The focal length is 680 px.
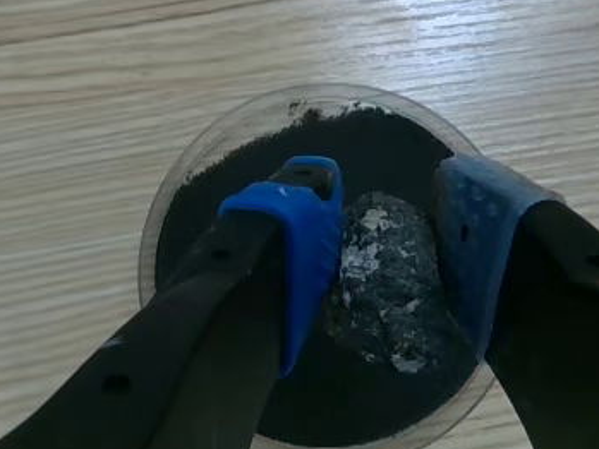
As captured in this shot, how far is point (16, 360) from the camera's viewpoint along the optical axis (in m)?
0.173

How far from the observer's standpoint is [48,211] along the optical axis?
0.174 meters

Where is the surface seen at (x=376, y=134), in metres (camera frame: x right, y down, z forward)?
(0.020, -0.023, 0.172)

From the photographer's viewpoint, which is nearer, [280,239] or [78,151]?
[280,239]

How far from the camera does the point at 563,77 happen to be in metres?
0.175

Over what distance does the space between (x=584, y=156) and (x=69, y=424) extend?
0.146m

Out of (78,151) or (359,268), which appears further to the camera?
(78,151)

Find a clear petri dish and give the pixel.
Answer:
(163, 211)

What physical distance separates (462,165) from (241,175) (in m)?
0.060

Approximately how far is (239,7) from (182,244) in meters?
0.064

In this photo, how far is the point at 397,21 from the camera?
0.576 ft

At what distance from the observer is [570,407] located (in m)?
0.102

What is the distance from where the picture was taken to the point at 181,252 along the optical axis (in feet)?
0.561

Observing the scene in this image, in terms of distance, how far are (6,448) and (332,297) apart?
3.27 inches

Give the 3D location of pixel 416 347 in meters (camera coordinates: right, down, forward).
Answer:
(0.024, 0.025, 0.138)

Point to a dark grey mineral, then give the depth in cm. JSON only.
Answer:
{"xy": [388, 285], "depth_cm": 14.0}

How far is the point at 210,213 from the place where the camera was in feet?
0.564

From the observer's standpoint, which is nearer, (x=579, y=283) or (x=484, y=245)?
(x=579, y=283)

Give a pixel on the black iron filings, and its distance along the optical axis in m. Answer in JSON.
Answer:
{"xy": [364, 144], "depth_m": 0.172}

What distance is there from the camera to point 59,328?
17.3 cm
